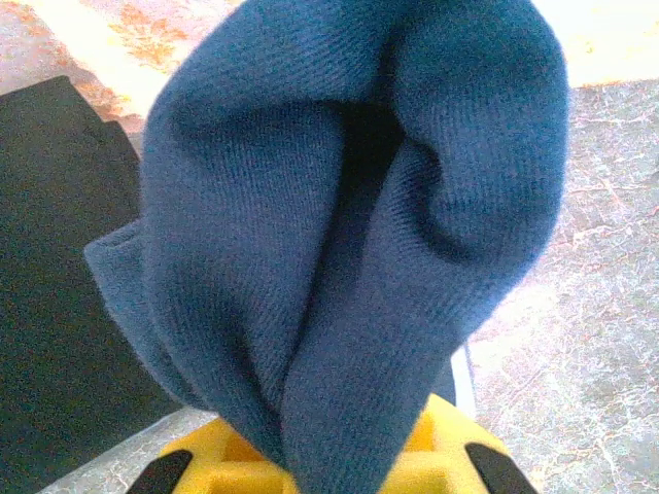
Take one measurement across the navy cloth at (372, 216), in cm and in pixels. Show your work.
Physical span ≈ 5.3 cm
Opposite edges: (171, 78), (497, 303)
Apparent span = √((497 − 171)² + (303 − 78)²) = 396 px
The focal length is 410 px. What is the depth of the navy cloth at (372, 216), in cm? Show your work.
Depth = focal length × physical span ÷ apparent span = 410 × 5.3 ÷ 396 = 5.5 cm
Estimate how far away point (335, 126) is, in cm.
6.3
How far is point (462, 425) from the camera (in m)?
0.07
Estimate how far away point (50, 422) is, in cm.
23.7
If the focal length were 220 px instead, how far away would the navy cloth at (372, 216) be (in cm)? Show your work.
Depth = focal length × physical span ÷ apparent span = 220 × 5.3 ÷ 396 = 2.9 cm
